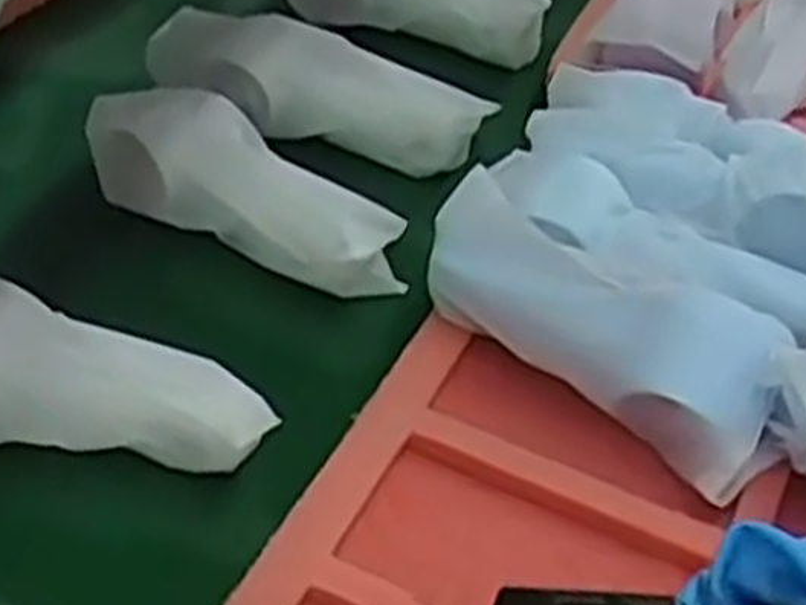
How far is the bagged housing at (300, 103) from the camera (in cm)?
68.2
